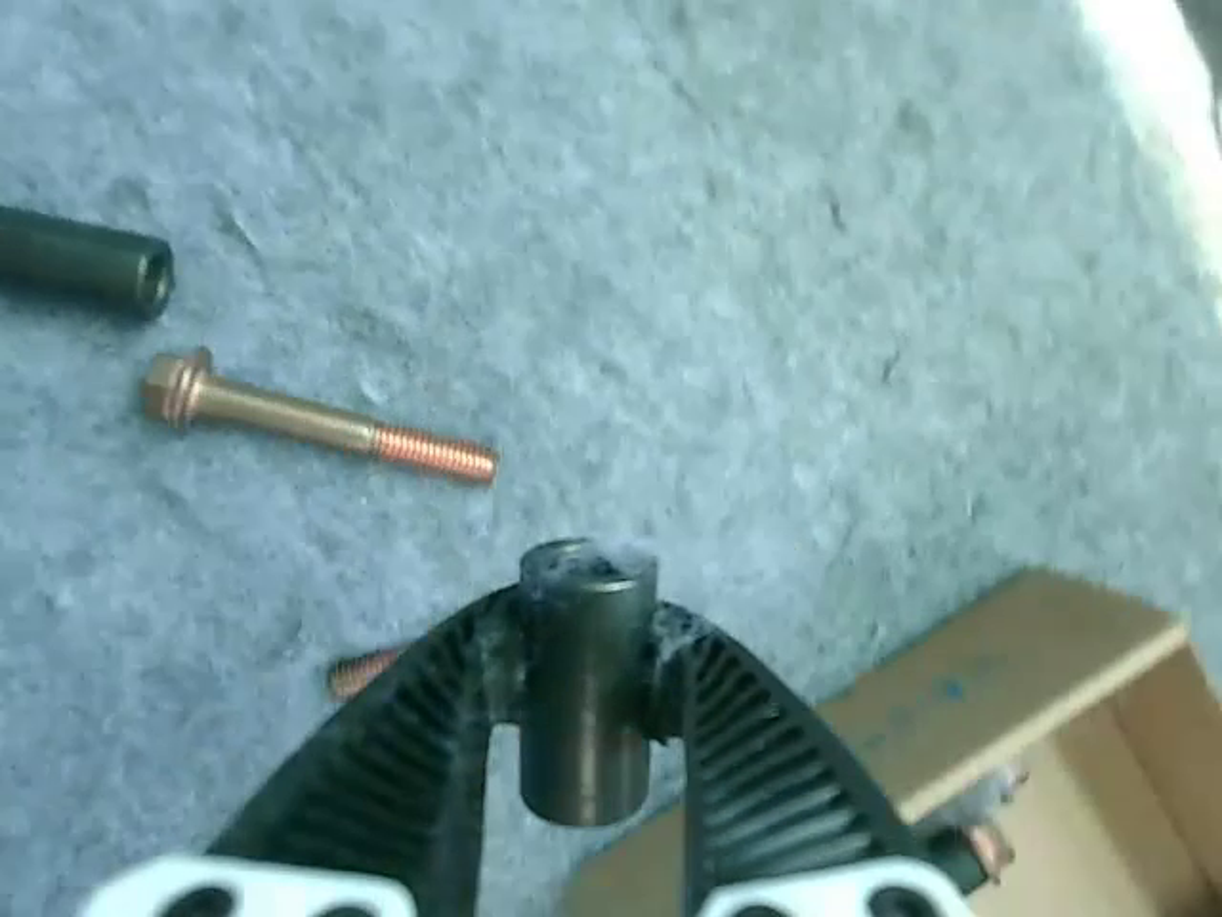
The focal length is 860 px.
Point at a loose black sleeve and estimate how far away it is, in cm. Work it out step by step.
Pixel: (84, 258)
Endpoints: (75, 302), (92, 224)
Size in the image = √((92 − 75)² + (302 − 224)²) = 80 px
True size ≈ 1.6 cm
Distance = focal length × true size ÷ size in the image = 860 × 1.6 ÷ 80 = 17.2 cm
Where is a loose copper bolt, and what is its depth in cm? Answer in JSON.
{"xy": [314, 419], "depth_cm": 18.8}
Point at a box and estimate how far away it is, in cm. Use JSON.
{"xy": [993, 707], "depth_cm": 19.0}
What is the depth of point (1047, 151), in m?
0.22
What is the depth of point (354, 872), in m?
0.08
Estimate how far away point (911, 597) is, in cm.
22.9
